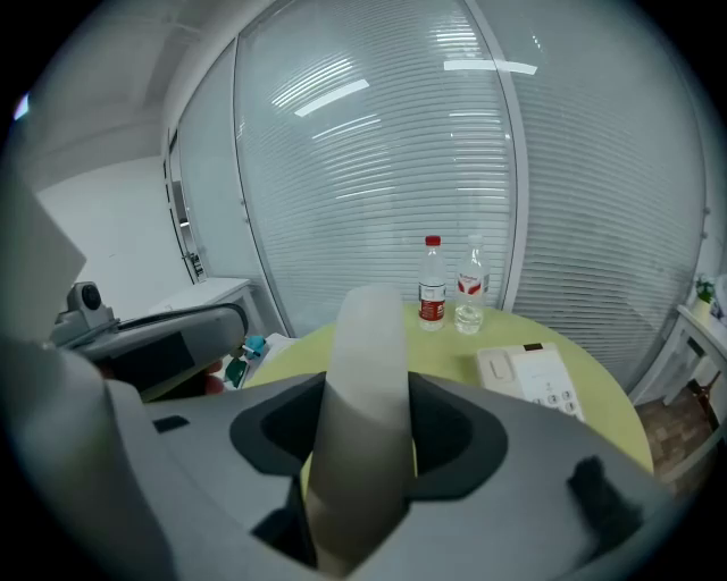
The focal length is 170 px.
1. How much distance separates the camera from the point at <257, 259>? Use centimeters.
85.0 cm
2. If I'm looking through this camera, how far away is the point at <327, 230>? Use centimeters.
64.1 cm
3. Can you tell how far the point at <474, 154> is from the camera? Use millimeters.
345 mm
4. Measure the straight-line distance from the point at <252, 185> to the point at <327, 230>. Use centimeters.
50.0 cm
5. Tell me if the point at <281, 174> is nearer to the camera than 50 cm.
no
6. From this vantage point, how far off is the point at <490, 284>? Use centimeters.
47.9 cm
